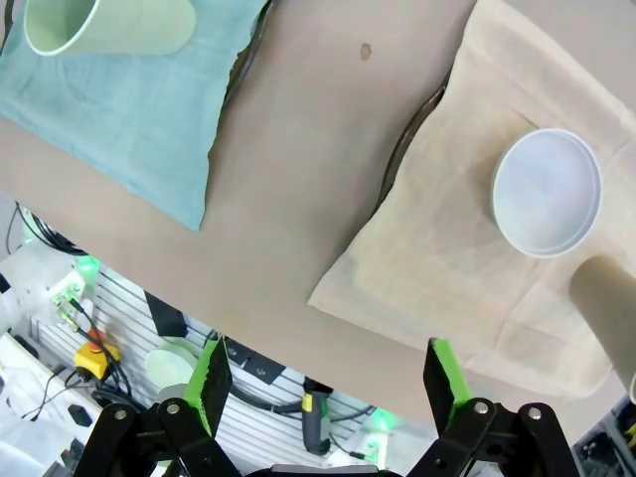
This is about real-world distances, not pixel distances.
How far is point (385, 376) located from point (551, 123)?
0.34 meters

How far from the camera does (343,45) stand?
0.29 meters

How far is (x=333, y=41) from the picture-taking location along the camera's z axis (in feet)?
0.95

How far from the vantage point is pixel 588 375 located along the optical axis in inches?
14.35

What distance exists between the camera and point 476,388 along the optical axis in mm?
413

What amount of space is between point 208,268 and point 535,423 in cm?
36.9

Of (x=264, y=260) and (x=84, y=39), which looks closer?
(x=84, y=39)

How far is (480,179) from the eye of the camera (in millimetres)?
313

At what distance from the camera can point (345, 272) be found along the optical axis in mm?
370

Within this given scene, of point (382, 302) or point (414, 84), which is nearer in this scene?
point (414, 84)

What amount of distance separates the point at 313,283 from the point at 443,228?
0.15 metres

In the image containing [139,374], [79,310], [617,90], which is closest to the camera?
[617,90]

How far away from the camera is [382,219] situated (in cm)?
32.7

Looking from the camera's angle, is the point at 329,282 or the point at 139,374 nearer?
the point at 329,282

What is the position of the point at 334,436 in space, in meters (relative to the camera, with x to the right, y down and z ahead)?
(0.024, 0.390, 0.671)

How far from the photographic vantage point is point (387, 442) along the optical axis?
61.2cm

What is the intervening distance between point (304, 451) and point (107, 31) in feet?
2.62

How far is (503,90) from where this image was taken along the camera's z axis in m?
0.28

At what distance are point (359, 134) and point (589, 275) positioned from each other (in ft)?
0.94

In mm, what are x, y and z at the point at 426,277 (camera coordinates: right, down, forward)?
(104, 31, 350)

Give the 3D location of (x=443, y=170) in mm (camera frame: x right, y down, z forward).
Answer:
(111, -70, 314)

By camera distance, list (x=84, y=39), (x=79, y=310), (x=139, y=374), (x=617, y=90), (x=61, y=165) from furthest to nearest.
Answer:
(x=139, y=374)
(x=79, y=310)
(x=61, y=165)
(x=617, y=90)
(x=84, y=39)

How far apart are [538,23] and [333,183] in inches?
10.36
